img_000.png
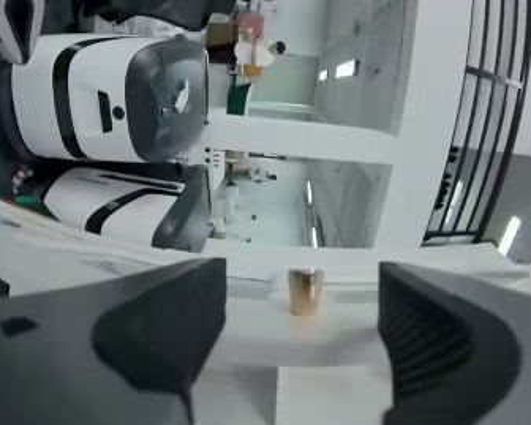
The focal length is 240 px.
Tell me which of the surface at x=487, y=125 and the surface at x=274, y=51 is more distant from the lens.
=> The surface at x=274, y=51 is further away.
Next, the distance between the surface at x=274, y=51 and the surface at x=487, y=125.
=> Straight line: 3.50 m.
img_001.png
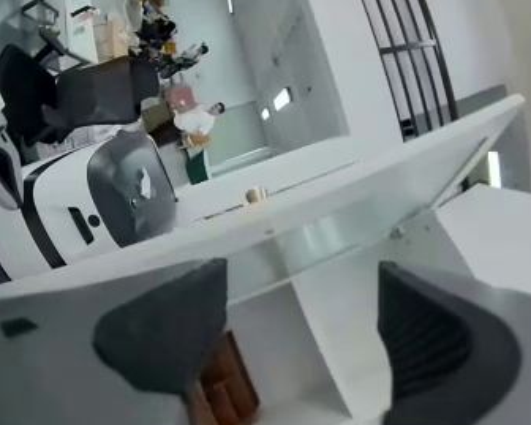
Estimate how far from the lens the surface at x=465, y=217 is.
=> It's roughly 1.69 m from the lens.
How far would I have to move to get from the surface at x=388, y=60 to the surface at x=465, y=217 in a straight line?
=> Around 1.58 m, point to point.
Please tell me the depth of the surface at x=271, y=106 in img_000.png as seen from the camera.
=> Approximately 6.44 m.
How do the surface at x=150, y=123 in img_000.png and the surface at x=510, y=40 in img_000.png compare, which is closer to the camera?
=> The surface at x=150, y=123 in img_000.png is closest.
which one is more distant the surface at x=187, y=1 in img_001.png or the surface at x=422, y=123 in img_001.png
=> The surface at x=187, y=1 in img_001.png lies farther out.
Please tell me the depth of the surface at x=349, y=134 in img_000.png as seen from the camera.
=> The surface at x=349, y=134 in img_000.png sits about 1.49 m away.
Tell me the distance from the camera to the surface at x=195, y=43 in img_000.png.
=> I'd estimate 1.02 m.
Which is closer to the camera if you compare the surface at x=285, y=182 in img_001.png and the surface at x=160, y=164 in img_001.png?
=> The nearer one is the surface at x=160, y=164 in img_001.png.
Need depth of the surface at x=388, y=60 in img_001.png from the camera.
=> Depth: 1.64 m.
